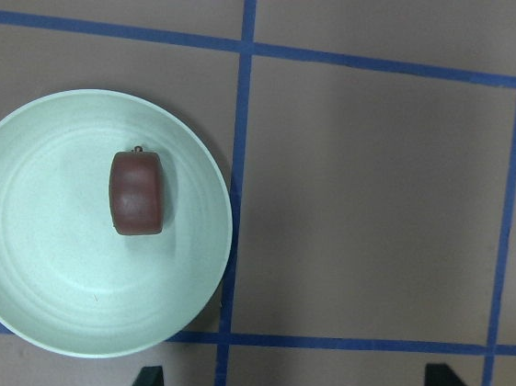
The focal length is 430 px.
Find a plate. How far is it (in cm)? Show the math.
Pixel: (83, 289)
Edge pixels: (96, 90), (96, 357)
Size in the image = 357 - 90 = 267 px
Physical size ≈ 20.1 cm
Distance from the camera = focal length · physical size / size in the image = 430 · 20.1 / 267 = 32.4 cm
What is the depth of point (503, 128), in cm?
37.4
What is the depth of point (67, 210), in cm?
33.6
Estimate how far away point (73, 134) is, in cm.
33.2
